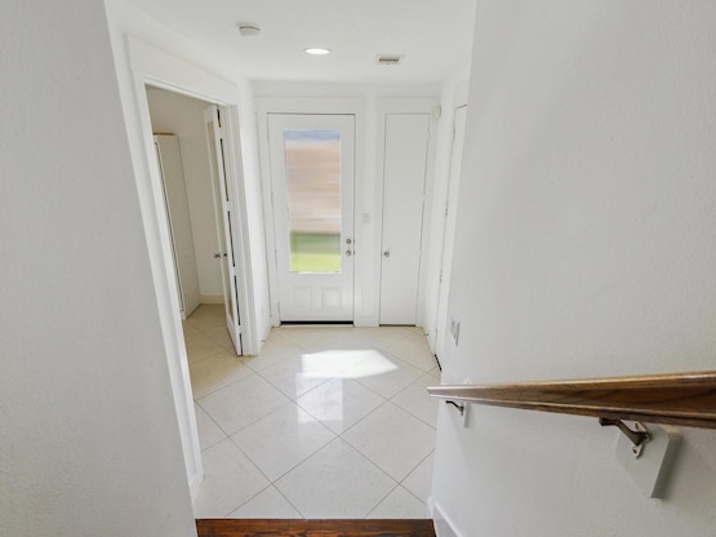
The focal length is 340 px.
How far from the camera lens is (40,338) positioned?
642 mm

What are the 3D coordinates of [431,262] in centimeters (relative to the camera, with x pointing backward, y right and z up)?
(-357, 75, 6)

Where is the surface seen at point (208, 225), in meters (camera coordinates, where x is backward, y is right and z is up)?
(-4.11, -1.81, 0.52)

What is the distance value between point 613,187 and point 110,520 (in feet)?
4.40

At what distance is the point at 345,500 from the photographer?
198cm

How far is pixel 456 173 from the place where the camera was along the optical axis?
275 cm

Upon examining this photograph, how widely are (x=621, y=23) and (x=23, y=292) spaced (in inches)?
44.8

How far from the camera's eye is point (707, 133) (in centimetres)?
46

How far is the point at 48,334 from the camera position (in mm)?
661

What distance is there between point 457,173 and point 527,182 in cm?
195

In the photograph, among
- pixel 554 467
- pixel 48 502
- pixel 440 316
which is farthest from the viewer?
pixel 440 316

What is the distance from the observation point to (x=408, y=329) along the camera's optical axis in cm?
395

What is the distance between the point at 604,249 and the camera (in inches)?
25.2

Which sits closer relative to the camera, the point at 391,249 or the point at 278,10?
the point at 278,10

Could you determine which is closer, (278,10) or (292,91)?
(278,10)

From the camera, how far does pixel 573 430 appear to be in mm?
755

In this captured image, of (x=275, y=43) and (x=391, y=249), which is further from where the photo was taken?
(x=391, y=249)

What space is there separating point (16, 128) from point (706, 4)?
106cm

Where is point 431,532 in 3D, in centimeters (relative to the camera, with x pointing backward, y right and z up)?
(-169, 35, -128)

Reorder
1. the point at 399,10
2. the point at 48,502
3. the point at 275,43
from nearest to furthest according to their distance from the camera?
the point at 48,502
the point at 399,10
the point at 275,43

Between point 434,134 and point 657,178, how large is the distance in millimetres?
3044

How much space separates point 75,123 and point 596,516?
1.33 metres

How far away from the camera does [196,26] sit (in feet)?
5.66
